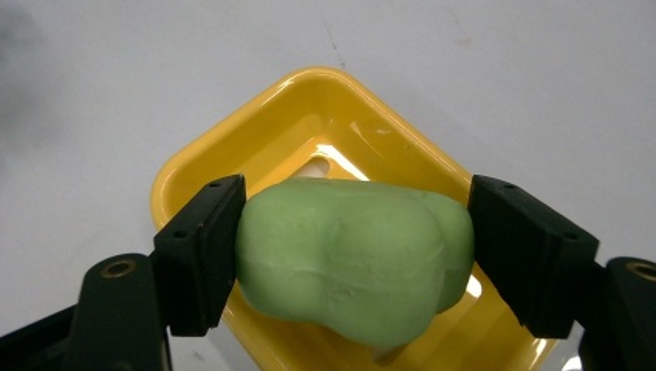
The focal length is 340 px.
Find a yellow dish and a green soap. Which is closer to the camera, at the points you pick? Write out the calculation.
Yellow dish: pixel (232, 163), depth ≈ 13.7 cm
Green soap: pixel (356, 258), depth ≈ 6.6 cm
Depths: 6.6 < 13.7
Answer: green soap
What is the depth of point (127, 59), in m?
0.188
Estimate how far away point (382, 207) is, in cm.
7.2
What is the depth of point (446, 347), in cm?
11.8
